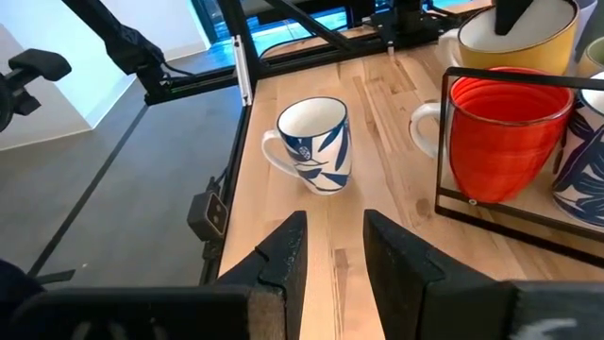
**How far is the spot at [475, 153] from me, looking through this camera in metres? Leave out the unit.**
0.256

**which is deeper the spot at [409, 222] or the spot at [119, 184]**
spot at [119, 184]

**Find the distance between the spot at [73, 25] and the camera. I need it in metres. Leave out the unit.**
2.762

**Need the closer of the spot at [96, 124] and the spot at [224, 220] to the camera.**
spot at [224, 220]

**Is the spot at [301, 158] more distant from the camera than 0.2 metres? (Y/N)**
Y.

